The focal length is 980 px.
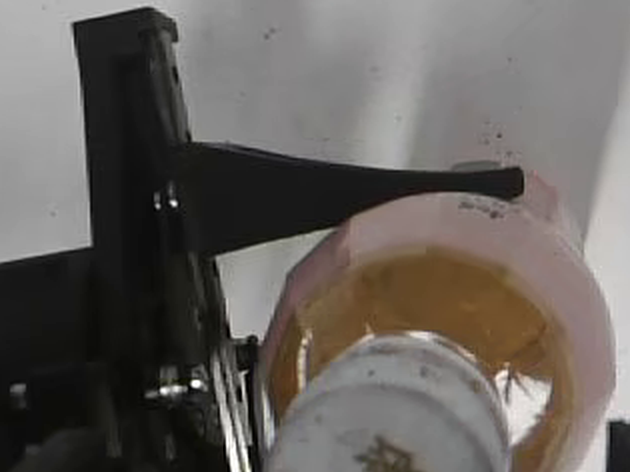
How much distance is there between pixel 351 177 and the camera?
0.667ft

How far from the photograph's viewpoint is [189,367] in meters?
0.200

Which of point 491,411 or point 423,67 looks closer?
point 491,411

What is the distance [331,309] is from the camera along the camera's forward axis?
16.1 cm

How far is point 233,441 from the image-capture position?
0.743 ft

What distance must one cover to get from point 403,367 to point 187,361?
0.295ft

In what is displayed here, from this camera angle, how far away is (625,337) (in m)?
0.322

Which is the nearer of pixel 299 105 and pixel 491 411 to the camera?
pixel 491 411

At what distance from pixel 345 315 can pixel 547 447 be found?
0.127ft

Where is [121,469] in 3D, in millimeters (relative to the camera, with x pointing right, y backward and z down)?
(-38, -195, 46)

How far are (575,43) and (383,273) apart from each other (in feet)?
0.598

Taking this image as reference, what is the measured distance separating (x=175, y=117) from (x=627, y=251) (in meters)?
0.167

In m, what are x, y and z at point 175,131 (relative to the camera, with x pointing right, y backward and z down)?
(-0.031, -0.222, -0.023)

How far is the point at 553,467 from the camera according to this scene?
15.6 centimetres

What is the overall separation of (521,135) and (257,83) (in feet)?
0.299

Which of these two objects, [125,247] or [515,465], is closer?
[515,465]

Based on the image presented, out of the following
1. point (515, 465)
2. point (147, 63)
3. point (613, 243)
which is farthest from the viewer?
point (613, 243)

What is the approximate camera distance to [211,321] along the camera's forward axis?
219mm

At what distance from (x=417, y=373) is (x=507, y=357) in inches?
1.49

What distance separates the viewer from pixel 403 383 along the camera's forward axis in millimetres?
117

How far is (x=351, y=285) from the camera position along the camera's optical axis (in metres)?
0.161

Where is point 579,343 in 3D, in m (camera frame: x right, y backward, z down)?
(0.043, -0.159, 0.018)

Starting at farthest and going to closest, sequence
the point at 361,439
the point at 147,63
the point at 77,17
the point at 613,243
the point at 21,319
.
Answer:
the point at 77,17 > the point at 613,243 > the point at 147,63 > the point at 21,319 > the point at 361,439
